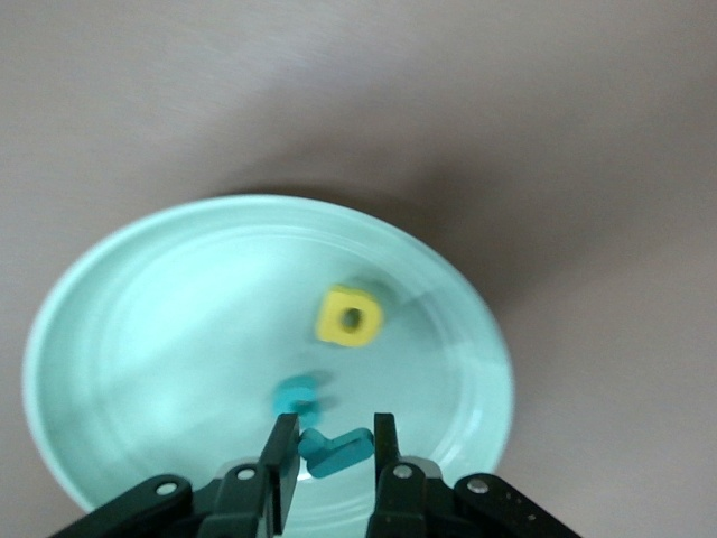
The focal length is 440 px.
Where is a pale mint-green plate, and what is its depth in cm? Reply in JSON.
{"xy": [168, 336], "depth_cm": 18.4}
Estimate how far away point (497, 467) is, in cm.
23.0
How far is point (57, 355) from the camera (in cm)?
17.1
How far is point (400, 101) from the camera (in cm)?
16.1
